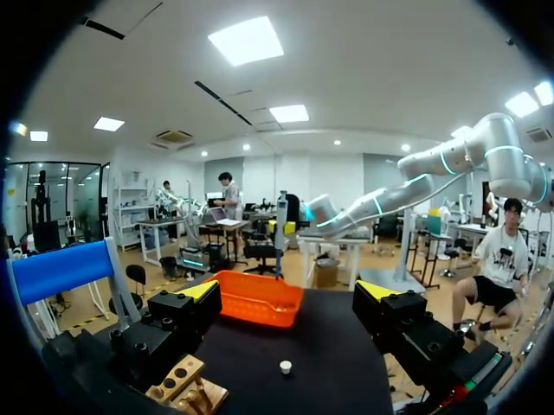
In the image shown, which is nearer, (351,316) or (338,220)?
(351,316)

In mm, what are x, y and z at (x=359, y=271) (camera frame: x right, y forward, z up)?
(1068, 2416, -810)

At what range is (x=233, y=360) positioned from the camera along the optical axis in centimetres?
29.7

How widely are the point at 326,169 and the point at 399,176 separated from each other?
2.261 meters

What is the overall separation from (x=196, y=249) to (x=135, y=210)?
2.704 m

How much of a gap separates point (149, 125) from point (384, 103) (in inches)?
166.14

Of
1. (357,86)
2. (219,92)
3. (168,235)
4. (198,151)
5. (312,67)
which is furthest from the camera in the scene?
(198,151)

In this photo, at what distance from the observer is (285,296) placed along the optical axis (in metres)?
0.558

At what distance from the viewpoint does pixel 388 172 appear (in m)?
4.726

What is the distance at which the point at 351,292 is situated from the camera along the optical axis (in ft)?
2.031

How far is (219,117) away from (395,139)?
145.67 inches

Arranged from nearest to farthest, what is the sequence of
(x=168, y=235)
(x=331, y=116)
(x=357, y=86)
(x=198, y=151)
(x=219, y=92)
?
(x=357, y=86)
(x=219, y=92)
(x=331, y=116)
(x=168, y=235)
(x=198, y=151)

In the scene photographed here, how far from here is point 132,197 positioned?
348.4 centimetres

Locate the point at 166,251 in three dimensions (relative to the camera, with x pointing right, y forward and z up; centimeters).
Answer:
(-255.5, 330.9, -76.1)

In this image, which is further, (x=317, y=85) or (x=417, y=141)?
(x=417, y=141)

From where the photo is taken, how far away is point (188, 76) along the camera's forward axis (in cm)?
150.6

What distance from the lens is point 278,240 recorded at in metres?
0.443

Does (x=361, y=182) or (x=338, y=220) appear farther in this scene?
(x=361, y=182)

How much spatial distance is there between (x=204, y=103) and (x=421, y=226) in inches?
208.90

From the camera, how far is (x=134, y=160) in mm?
3428

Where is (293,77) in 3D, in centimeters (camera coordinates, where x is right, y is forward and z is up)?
(10.4, 181.3, 172.7)

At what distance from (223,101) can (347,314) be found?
2.983 meters

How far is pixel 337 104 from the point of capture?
2449mm
